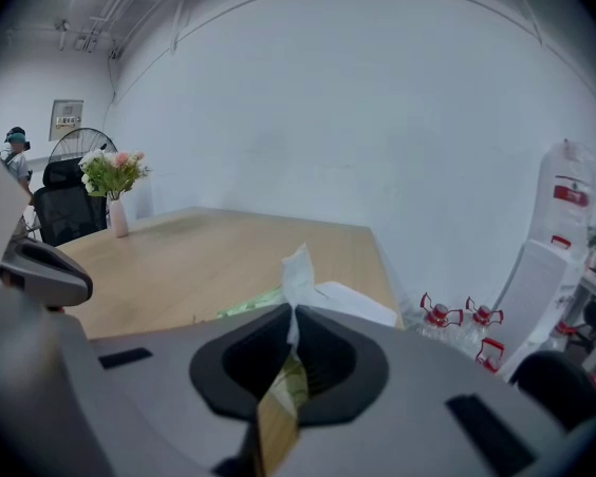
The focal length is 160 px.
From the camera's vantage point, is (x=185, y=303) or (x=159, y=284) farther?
(x=159, y=284)

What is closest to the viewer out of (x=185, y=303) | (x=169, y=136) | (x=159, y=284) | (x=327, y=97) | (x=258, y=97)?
(x=185, y=303)

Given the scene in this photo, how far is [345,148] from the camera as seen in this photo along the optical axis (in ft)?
1.835

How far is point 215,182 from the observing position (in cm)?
80.1

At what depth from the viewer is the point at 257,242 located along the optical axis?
433mm

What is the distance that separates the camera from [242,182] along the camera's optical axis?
747 mm

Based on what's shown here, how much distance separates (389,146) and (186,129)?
1.137 m

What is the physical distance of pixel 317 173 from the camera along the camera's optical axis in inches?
24.63

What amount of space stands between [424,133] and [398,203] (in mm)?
297

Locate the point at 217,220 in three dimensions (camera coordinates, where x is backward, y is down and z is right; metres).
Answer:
(-0.608, -0.073, -0.330)

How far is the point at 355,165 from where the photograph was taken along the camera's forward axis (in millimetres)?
568

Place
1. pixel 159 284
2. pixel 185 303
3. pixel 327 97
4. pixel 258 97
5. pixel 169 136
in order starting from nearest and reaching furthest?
pixel 185 303, pixel 159 284, pixel 327 97, pixel 258 97, pixel 169 136

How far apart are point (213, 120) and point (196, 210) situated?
506 mm

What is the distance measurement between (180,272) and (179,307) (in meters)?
0.102

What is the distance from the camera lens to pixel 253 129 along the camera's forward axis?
641mm

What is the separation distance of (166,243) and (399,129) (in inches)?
34.74

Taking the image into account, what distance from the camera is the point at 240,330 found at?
0.076m

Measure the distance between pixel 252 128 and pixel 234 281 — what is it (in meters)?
0.710

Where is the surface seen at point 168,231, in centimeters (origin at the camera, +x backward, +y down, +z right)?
(-46.3, -1.9, -44.6)

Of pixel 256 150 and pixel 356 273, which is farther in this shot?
pixel 256 150

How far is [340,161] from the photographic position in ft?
1.908

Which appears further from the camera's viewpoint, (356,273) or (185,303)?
(356,273)

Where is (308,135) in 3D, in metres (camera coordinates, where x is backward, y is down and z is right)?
(-0.584, -0.426, 0.041)
